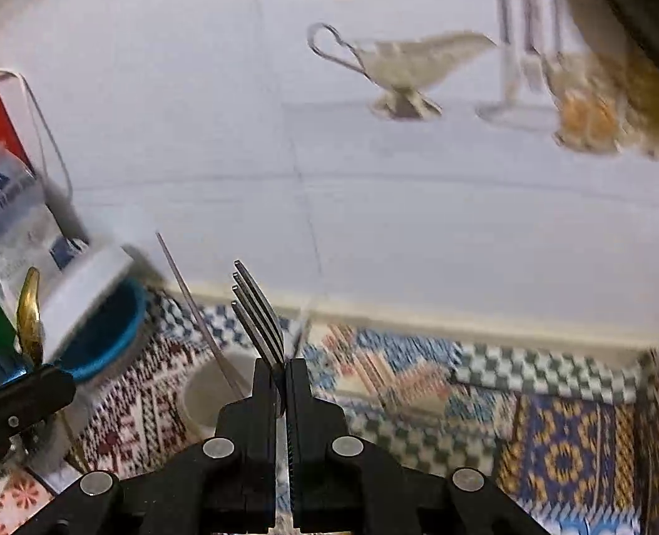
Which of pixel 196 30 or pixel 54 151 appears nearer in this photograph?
pixel 196 30

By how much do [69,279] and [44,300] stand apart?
0.037m

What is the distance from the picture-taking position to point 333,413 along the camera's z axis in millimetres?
92

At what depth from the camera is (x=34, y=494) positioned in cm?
29.4

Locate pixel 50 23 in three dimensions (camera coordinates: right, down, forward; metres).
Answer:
(-0.286, -0.270, 0.271)

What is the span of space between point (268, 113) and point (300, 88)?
1.51 inches

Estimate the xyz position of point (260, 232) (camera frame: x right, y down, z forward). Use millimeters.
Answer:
(-71, -37, 397)

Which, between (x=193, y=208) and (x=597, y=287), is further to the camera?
(x=193, y=208)

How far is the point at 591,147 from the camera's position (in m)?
0.236

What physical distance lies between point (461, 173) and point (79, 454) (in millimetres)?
495

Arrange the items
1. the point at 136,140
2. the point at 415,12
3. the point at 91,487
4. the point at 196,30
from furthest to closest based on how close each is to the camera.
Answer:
the point at 136,140, the point at 196,30, the point at 415,12, the point at 91,487

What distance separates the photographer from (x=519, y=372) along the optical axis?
0.361 meters

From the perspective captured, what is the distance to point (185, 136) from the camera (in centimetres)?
34.1

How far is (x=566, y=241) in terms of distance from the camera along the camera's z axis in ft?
0.967

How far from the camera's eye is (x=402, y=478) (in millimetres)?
67

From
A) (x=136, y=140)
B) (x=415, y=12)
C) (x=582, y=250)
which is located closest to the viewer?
(x=415, y=12)

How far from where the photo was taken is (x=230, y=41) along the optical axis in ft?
0.868

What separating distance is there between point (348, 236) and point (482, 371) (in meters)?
0.200

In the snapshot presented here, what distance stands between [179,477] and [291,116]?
0.950 feet

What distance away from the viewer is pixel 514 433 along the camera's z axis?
1.056 feet

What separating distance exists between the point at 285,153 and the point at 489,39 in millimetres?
195

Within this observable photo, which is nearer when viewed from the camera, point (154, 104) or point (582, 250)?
point (582, 250)

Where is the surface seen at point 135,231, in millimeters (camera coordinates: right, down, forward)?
(-252, -48, 460)
